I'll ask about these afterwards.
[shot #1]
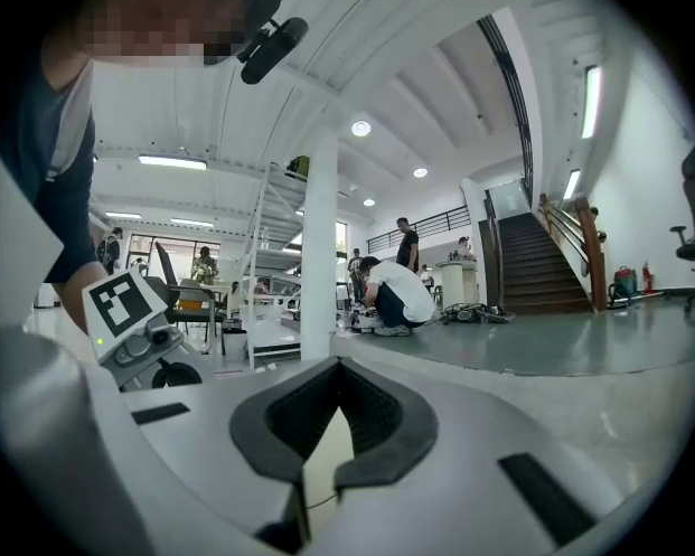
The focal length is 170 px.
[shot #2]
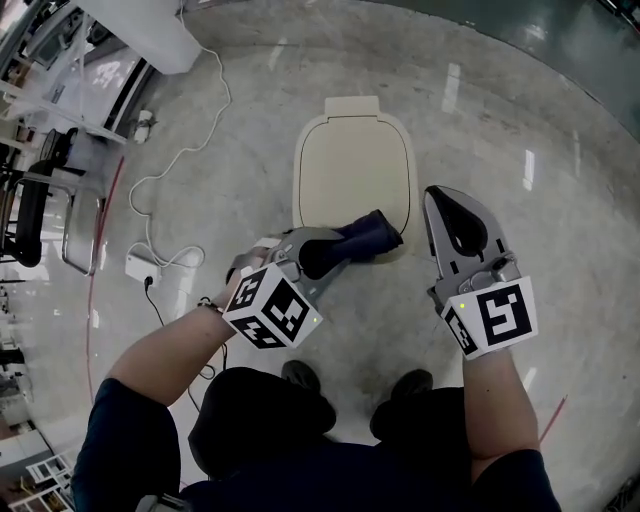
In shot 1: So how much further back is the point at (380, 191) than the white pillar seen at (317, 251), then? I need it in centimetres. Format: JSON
{"estimate_cm": 635}
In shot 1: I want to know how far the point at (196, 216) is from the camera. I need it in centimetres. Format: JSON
{"estimate_cm": 370}
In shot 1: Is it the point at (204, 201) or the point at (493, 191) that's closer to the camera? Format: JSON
{"estimate": "point at (204, 201)"}
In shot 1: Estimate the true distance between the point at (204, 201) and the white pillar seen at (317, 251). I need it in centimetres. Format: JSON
{"estimate_cm": 413}
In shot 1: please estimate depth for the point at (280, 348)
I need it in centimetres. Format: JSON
{"estimate_cm": 145}
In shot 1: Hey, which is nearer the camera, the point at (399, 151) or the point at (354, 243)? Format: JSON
{"estimate": "point at (399, 151)"}
